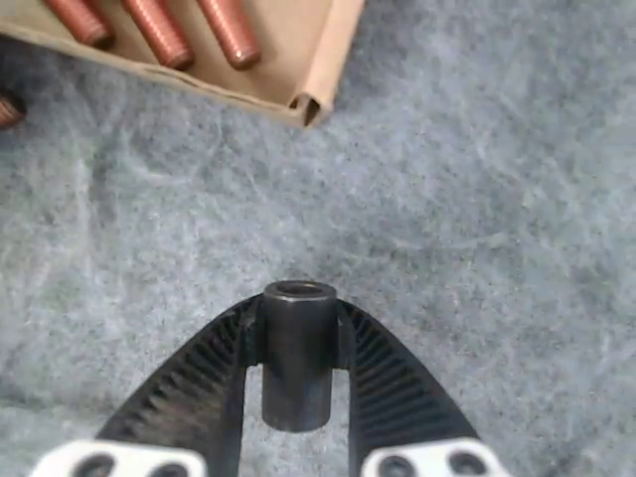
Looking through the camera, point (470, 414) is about 13.2 cm away.
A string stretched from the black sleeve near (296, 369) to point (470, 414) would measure 5.8 cm.
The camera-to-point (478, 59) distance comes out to 12.9 cm.
